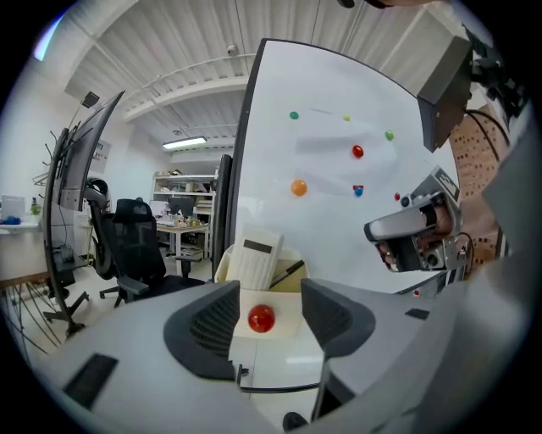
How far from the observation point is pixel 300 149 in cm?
25.6

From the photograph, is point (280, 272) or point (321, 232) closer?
point (280, 272)

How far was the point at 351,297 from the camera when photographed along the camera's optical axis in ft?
0.219

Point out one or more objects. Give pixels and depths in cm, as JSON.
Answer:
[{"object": "cream bin", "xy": [287, 308], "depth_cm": 13.8}, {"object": "likely eraser", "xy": [256, 257], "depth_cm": 14.6}]

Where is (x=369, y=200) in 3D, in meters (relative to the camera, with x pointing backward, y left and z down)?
(-0.266, -0.243, -0.038)

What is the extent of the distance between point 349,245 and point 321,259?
0.248 ft

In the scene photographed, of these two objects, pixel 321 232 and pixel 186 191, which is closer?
pixel 321 232

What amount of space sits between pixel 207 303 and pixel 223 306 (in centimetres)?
2.0

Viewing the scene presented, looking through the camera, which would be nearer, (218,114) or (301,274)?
(301,274)

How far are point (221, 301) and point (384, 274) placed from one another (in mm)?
409

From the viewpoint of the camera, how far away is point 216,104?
5.812 ft

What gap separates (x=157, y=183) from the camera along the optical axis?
2842 mm

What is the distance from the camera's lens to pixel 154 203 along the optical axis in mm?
2401

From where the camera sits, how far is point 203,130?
2442 millimetres

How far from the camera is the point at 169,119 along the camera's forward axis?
73.62 inches

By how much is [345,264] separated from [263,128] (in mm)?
361

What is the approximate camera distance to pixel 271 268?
14.7 cm

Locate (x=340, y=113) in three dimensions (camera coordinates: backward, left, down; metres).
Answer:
(-0.267, -0.192, -0.281)
